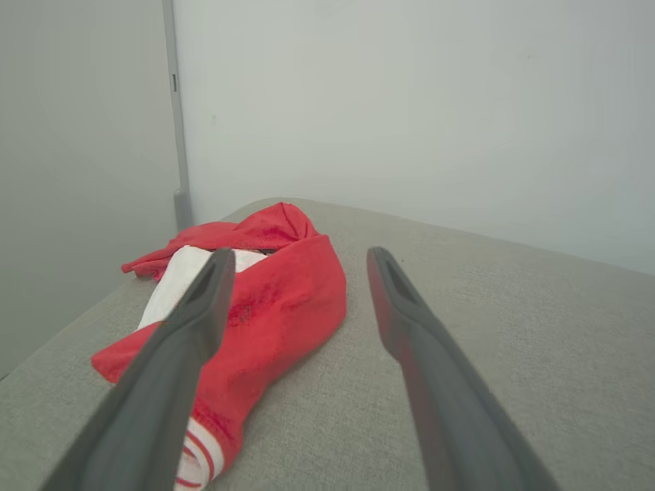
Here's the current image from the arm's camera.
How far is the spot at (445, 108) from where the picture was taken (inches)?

23.6

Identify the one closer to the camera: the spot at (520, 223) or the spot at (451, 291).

spot at (451, 291)

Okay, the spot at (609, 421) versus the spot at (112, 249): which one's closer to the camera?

spot at (609, 421)

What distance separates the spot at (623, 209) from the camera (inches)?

22.7

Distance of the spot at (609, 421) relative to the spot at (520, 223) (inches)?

18.8

